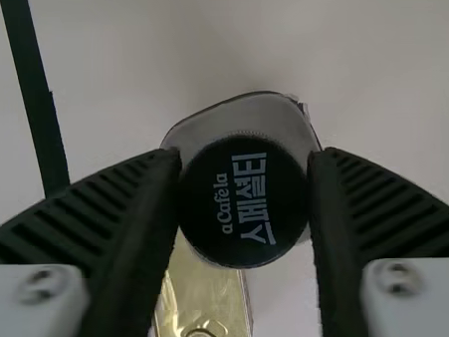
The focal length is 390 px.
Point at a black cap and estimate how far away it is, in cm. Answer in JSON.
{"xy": [243, 196], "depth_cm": 10.4}
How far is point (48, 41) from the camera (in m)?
0.268
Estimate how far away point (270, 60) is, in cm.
27.4
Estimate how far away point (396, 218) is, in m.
0.083
